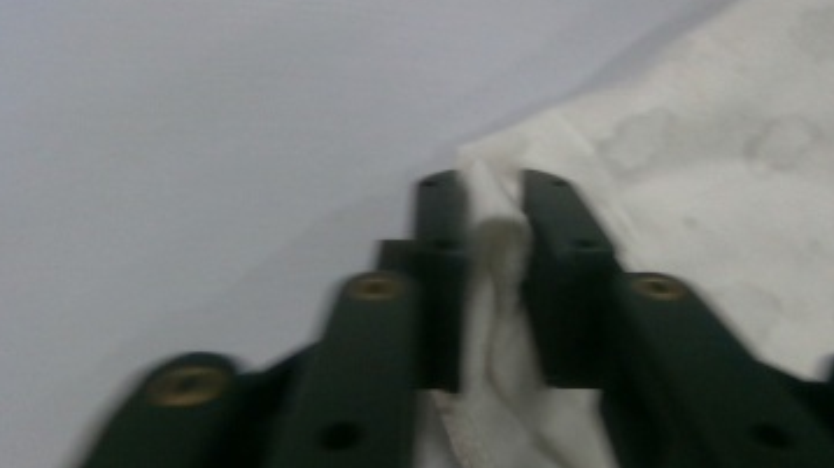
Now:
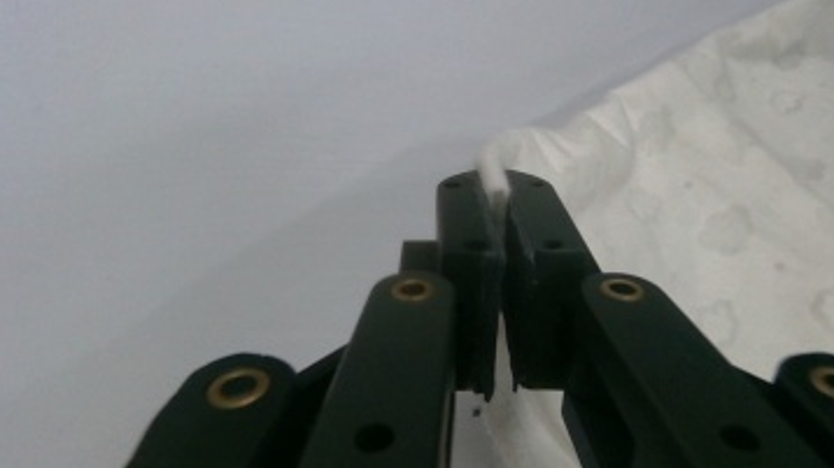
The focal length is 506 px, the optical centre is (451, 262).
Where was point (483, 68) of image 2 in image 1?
out of view
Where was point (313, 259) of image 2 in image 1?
[260, 112]
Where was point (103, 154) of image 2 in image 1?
out of view
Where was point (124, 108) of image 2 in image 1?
out of view
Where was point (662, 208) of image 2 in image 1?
[716, 61]
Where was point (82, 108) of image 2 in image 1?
out of view
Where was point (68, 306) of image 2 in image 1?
out of view
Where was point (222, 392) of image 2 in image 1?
on the gripper
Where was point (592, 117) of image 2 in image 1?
out of view
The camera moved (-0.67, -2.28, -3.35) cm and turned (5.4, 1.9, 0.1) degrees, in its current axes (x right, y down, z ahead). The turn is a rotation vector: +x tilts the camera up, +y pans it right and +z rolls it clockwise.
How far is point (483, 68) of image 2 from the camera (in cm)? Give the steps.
In image 1: out of view, so can't triangulate
Estimated depth ≈ 20.1 cm
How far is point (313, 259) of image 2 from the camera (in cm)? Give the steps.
In image 1: (260, 112)
Lens distortion: small
Corrected for the turn = (260, 112) rotated by (-5.4, -1.9, -0.1) degrees = (245, 161)
Shift in y = 161 - 259 = -98 px
Pixels from centre = 161 - 262 = -101 px
Depth = (focal length × move down - pixels from centre × move ahead) / shift = (506 × (-2.28) - (-101) × (-3.35)) / (-98) = (-1153.68 - 338.35) / (-98) = -1492.03 / (-98) = 15.2 cm
